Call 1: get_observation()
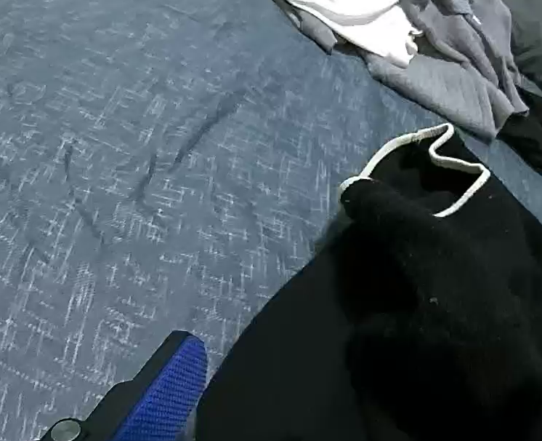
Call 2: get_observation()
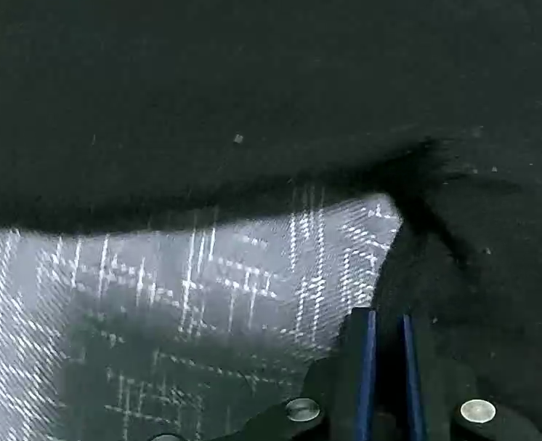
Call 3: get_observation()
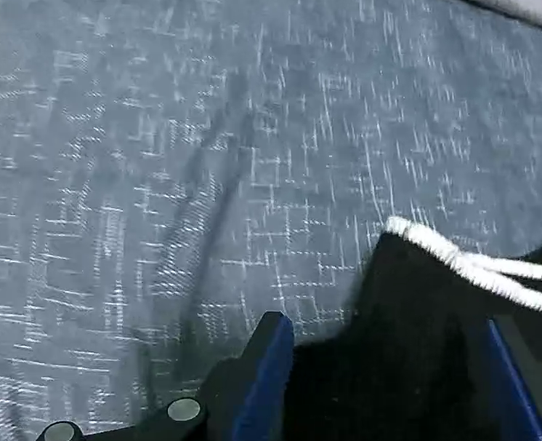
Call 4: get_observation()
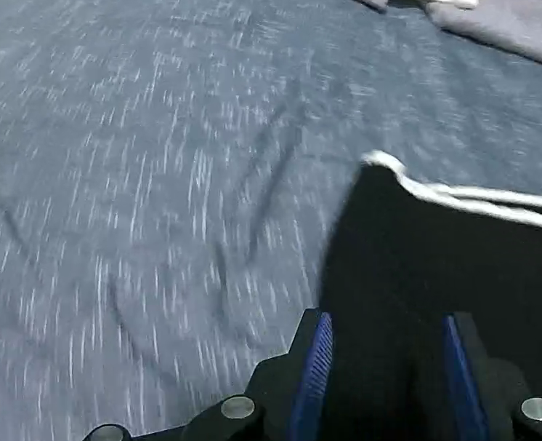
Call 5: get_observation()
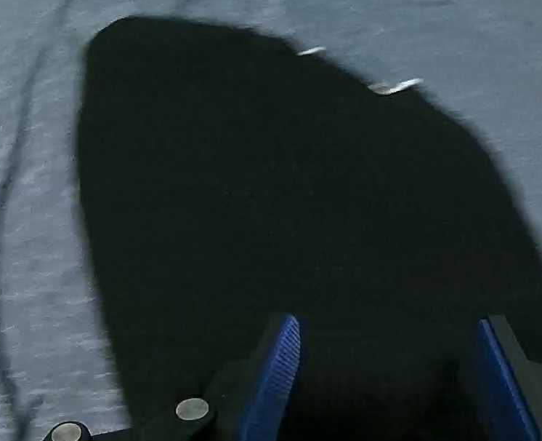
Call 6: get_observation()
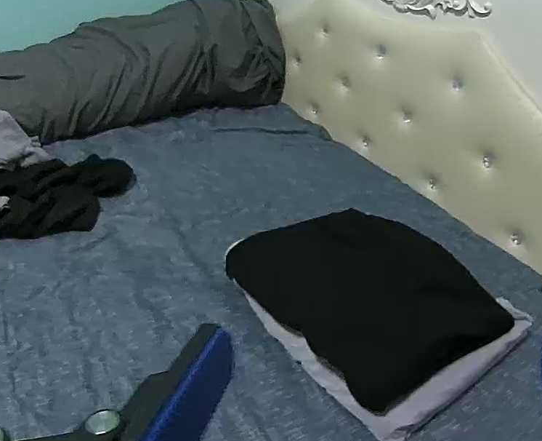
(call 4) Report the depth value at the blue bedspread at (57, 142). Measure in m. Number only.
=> 0.238
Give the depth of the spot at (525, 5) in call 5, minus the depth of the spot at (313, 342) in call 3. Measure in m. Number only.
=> 0.358
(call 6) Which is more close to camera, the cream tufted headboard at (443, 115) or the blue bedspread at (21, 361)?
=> blue bedspread
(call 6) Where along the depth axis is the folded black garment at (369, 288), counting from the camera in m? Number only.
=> 0.519
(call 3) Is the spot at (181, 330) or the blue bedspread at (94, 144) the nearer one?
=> spot at (181, 330)
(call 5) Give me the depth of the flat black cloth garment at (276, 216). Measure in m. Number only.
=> 0.237
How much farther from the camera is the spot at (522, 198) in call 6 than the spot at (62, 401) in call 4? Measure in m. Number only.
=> 0.460
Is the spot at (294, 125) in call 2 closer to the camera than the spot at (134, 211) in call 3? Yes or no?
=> yes
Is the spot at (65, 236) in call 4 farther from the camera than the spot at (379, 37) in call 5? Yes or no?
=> no
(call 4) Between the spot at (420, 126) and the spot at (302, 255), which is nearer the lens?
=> spot at (302, 255)
